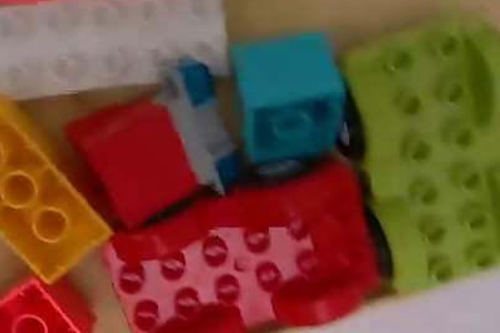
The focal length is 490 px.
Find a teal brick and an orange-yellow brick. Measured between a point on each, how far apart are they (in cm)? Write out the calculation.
Teal brick: at (287, 98), depth ≈ 15.8 cm
Orange-yellow brick: at (16, 185), depth ≈ 17.2 cm
Offset across the image ≈ 9.7 cm
Depth offset = 17.2 - 15.8 = 1.4 cm
Distance = √(offset across the image² + depth offset²) = √(9.7² + 1.4²) = 9.8 cm
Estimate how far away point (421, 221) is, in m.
0.178
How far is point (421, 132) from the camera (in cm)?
17.0
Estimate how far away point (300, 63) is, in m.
0.162
